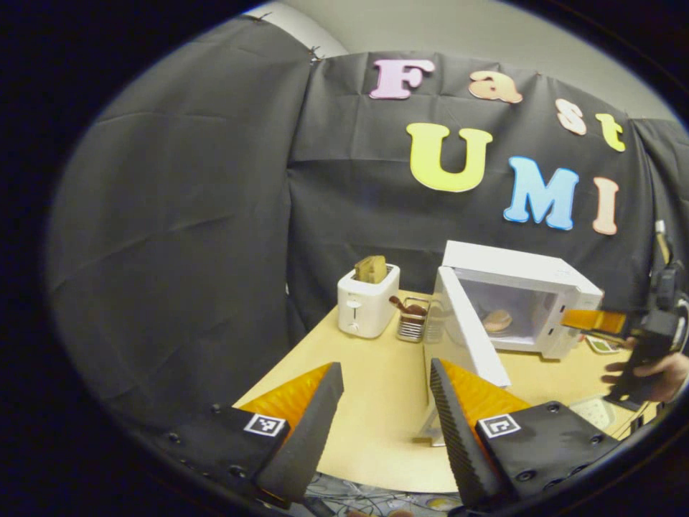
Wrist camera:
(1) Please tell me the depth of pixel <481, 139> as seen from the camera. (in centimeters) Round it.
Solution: 68 centimeters
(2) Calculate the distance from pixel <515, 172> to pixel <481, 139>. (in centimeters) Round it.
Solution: 21 centimeters
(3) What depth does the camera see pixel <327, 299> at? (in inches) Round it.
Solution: 41 inches
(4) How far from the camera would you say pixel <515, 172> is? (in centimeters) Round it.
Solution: 67 centimeters
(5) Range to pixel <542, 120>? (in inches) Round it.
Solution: 21 inches
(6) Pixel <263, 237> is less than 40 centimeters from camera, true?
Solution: No
